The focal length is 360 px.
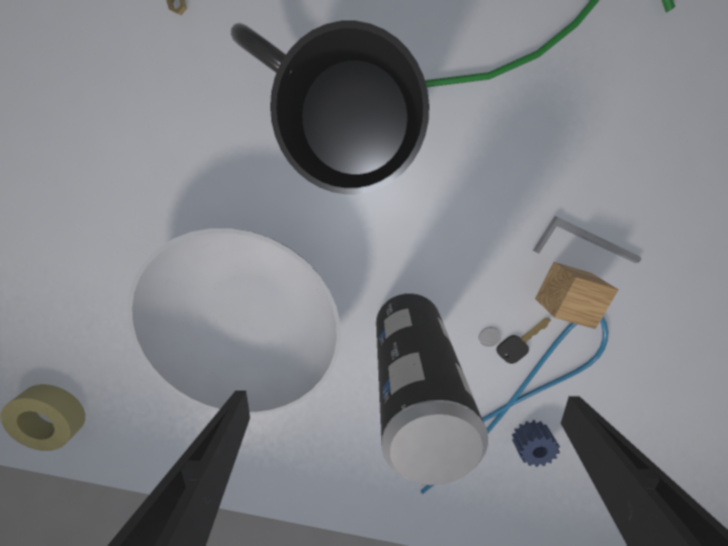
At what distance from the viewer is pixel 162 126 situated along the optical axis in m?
0.251

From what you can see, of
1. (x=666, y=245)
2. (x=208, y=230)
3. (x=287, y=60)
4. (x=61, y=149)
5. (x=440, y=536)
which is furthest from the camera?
(x=440, y=536)

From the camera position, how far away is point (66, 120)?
250 mm

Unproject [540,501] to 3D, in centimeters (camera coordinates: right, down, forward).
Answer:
(18.2, 23.5, 37.6)

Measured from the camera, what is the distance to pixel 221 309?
0.972 feet

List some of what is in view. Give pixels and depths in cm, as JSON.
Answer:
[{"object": "nut", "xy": [179, 9], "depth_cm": 22.3}, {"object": "hex key", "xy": [584, 236], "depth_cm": 27.1}, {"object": "coin", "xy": [489, 337], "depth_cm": 30.6}, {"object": "cube", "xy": [575, 295], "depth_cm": 25.8}, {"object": "mug", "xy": [344, 103], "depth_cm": 24.1}, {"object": "can", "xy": [425, 395], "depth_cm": 17.7}]

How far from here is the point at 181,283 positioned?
279 millimetres

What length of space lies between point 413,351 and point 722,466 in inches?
15.03

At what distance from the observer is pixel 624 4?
0.224m

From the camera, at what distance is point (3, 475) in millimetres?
576

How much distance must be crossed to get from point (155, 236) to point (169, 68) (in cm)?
11.8

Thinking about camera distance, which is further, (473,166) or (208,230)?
(473,166)

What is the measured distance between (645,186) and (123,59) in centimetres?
36.8

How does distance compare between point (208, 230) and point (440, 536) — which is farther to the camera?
point (440, 536)

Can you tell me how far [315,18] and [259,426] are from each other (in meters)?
0.332

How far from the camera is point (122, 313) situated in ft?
0.993

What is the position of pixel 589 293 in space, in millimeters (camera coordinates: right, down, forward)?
(159, 15, 257)

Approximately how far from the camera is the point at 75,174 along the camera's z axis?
26.3 cm
